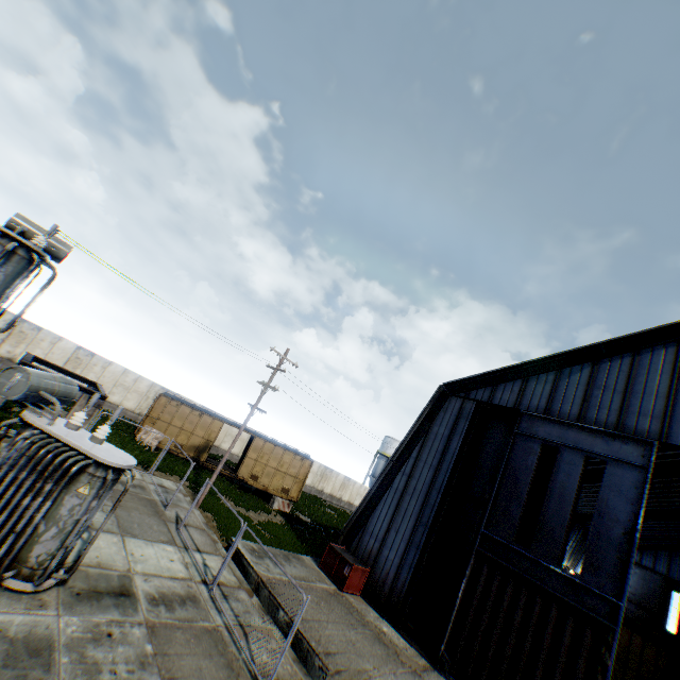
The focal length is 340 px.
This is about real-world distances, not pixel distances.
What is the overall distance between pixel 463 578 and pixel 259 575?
8374mm

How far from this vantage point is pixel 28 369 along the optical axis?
8070 millimetres

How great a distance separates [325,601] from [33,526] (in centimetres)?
1045

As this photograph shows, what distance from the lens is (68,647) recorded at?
21.5 feet

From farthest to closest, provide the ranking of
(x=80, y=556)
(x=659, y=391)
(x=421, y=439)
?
(x=421, y=439) → (x=659, y=391) → (x=80, y=556)

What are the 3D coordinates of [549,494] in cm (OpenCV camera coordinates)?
(820, 604, 1329)

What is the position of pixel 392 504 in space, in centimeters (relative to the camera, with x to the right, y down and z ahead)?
(269, 840, 1741)

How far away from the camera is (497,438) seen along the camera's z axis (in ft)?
53.6

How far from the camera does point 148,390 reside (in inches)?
1155

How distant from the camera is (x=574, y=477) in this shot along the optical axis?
13.1 metres

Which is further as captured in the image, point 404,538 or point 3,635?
point 404,538

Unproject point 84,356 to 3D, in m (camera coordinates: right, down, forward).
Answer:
(-19.80, 1.28, 26.34)

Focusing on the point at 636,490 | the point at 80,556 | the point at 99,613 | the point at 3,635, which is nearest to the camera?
the point at 3,635

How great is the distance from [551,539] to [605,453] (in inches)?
150

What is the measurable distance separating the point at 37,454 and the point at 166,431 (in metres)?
18.1

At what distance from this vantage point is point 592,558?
11.6m

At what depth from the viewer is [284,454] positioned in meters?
26.9

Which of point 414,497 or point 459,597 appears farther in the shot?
point 414,497

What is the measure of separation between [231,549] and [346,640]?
190 inches

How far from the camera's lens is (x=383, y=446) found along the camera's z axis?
2422 inches

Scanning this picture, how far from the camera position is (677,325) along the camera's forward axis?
1359 centimetres

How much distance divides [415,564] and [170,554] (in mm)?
10074
